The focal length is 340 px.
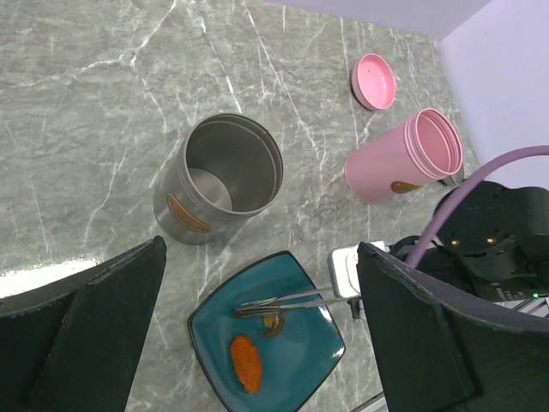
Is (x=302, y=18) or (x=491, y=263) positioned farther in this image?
(x=302, y=18)

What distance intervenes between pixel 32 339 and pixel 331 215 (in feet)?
1.683

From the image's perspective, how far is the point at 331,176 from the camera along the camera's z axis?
0.583 meters

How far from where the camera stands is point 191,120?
484 mm

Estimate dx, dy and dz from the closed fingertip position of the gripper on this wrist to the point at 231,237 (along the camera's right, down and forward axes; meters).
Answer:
(-0.052, 0.023, 0.315)

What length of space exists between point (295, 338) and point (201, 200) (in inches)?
10.04

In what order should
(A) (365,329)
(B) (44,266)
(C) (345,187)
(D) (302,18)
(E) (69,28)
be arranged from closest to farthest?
(B) (44,266) → (E) (69,28) → (A) (365,329) → (C) (345,187) → (D) (302,18)

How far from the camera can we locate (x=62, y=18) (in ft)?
1.426

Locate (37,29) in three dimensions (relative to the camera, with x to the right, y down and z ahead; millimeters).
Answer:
(-296, -224, 416)

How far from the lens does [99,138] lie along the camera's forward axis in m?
0.416

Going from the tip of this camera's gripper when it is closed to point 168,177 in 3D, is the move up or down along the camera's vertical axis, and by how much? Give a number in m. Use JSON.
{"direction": "up", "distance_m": 0.050}

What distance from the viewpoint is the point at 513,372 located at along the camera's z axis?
0.055 metres

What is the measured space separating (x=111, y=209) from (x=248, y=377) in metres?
0.258

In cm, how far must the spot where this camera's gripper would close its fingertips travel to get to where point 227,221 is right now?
18.7

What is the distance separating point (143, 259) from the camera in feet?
0.415

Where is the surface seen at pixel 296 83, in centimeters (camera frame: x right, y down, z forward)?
(4.1, -22.5, 60.5)

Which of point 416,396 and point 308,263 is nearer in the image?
point 416,396

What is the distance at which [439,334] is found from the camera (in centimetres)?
7.5

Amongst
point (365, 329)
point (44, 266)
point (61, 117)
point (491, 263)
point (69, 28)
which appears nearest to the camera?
point (491, 263)

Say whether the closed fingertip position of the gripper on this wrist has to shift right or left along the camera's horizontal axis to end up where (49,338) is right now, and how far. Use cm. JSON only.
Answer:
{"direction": "left", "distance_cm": 4.4}

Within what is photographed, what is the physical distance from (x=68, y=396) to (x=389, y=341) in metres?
0.092

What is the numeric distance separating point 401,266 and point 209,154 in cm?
32.6

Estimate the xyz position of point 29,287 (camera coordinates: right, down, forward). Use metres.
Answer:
(-0.252, 0.082, 0.343)

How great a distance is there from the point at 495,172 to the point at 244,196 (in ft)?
2.474

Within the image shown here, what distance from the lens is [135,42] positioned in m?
0.475

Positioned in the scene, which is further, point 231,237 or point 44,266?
point 231,237

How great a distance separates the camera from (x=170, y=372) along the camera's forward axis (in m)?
0.383
